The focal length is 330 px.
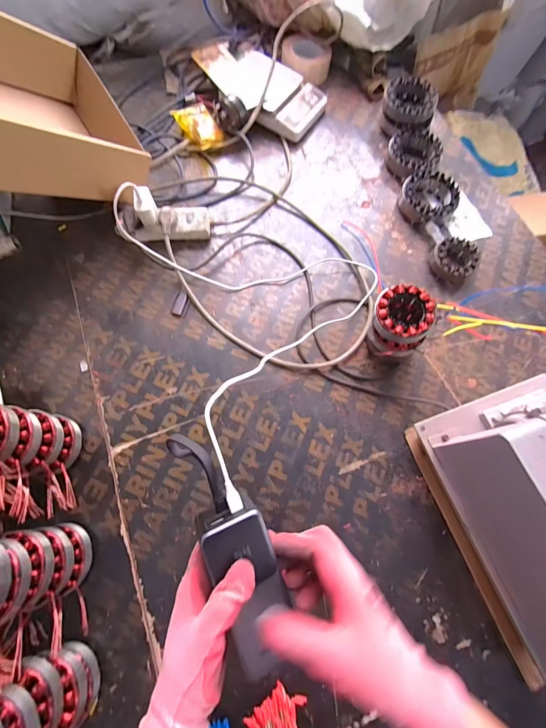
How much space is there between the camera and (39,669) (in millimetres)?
350

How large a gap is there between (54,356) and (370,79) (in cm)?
94.0

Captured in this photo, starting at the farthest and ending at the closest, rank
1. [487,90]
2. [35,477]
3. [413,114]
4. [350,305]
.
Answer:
1. [487,90]
2. [413,114]
3. [350,305]
4. [35,477]

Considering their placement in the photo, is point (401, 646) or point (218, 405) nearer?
point (401, 646)

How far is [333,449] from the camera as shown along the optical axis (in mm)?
525

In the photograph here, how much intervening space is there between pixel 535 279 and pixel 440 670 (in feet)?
2.313

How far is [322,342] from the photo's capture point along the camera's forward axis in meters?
0.590

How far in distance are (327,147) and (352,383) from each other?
571 mm

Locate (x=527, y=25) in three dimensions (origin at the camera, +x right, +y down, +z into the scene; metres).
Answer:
(0.823, -1.095, 1.055)

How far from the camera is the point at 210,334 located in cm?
58.0

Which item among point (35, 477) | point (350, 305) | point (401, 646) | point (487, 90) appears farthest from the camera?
point (487, 90)

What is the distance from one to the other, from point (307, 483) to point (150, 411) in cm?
27.6

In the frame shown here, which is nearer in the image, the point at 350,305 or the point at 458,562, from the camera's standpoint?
the point at 458,562

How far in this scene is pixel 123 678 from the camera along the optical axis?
16.40 inches

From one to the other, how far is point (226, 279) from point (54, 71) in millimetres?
488

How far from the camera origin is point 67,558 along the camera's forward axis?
41.5 centimetres

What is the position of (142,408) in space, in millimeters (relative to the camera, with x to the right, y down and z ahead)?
(-213, 72, 530)

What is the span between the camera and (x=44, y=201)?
65.2 cm

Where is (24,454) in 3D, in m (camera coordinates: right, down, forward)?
(-0.321, 0.117, 0.422)

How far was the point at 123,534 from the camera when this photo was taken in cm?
46.7

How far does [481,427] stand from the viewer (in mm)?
501

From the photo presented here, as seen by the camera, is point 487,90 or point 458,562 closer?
point 458,562

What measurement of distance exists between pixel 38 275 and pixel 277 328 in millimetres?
449
